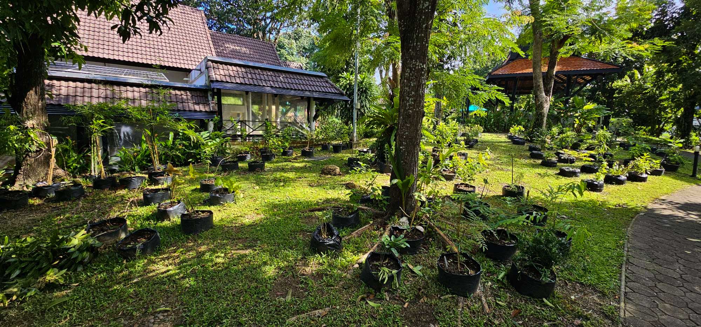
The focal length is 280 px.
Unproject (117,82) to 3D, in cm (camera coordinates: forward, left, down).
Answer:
(779, 640, -222)

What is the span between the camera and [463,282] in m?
2.58

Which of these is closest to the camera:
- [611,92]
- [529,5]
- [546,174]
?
[546,174]

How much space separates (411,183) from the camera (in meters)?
3.57

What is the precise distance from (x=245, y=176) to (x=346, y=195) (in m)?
3.45

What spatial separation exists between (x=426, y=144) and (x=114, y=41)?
14.5 m

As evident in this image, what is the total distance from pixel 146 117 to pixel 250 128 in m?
5.64

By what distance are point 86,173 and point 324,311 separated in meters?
6.88

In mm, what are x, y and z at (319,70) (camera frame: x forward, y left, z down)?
(20609, 2253, -6783)

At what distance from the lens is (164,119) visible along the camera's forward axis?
6.28m

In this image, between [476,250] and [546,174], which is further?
[546,174]

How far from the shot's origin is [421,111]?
11.7 ft

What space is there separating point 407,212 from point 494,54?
834 cm

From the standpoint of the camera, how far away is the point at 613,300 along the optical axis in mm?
2637

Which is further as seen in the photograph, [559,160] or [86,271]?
[559,160]

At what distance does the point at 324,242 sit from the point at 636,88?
68.5ft

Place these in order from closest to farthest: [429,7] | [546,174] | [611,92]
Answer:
[429,7] < [546,174] < [611,92]

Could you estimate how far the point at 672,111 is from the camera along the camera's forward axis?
42.7ft

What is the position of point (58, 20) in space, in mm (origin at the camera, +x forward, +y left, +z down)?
(4207, 4325, -2122)

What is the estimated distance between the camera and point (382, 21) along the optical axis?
29.3 feet

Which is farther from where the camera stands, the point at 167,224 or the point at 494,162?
the point at 494,162

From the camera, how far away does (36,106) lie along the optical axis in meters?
5.50

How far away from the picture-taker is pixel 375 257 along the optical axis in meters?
2.98
